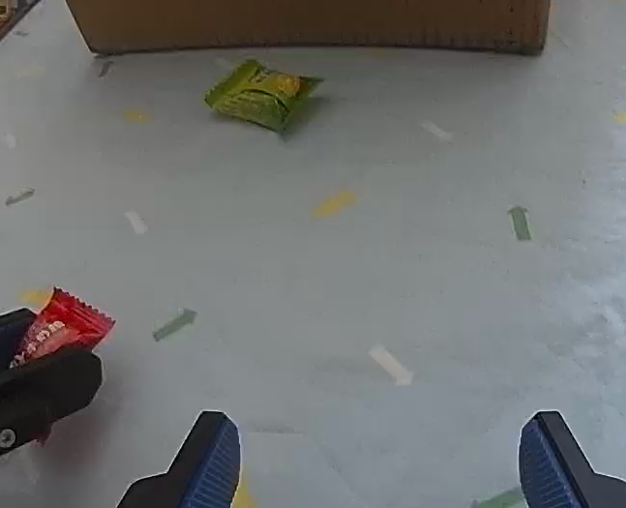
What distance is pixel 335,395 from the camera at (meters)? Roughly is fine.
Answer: 0.16 meters.
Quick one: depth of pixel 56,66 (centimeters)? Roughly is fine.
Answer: 31 centimeters.
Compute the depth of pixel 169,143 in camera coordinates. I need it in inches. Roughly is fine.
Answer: 9 inches.
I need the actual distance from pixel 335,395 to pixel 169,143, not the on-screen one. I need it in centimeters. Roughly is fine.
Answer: 13 centimeters.
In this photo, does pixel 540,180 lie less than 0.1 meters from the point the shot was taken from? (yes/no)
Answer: No.
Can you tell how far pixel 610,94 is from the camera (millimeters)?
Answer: 210 millimeters.
